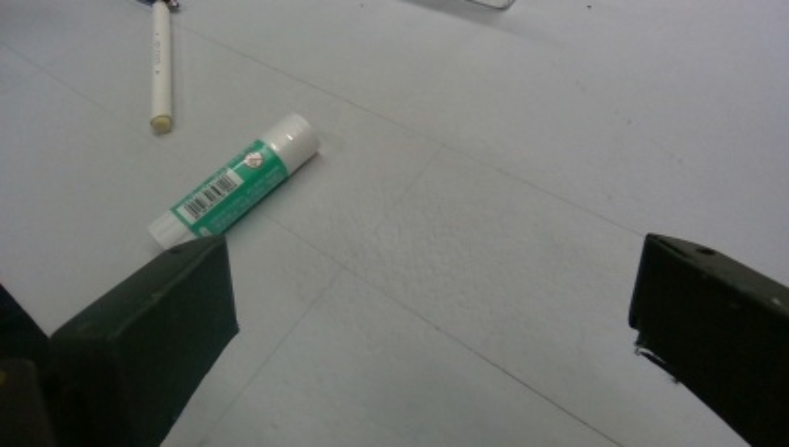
How wide does the hand have to open to take the glue stick? Round it. 2 centimetres
Tell me the actual length of the glue stick. Round it. 10 centimetres
